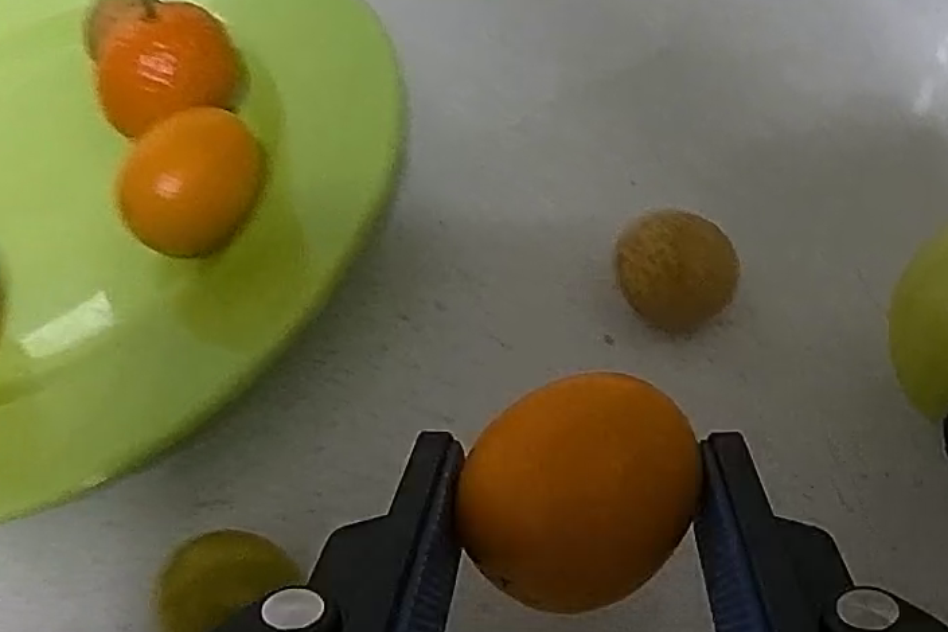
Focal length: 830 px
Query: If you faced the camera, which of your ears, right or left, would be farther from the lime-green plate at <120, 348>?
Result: Left.
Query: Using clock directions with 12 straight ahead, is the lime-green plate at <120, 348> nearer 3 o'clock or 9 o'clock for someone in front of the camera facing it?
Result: 3 o'clock.
